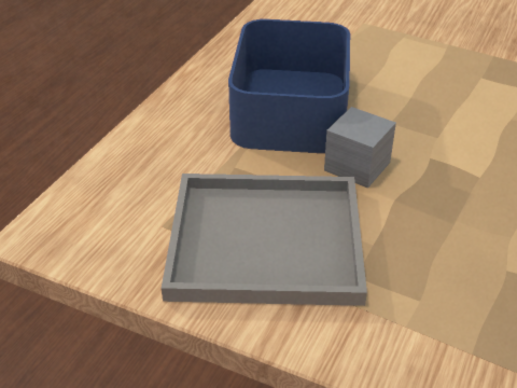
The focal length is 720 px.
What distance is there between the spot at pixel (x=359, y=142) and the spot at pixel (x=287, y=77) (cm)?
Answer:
21 cm
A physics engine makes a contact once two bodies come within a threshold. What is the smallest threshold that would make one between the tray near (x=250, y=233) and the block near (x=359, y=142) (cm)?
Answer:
1 cm
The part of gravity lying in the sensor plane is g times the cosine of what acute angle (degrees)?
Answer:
40 degrees
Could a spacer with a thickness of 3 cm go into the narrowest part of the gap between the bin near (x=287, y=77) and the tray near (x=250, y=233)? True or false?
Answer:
true
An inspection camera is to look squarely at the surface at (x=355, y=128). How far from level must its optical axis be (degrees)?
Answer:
90 degrees
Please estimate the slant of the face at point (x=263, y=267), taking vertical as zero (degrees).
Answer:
90 degrees
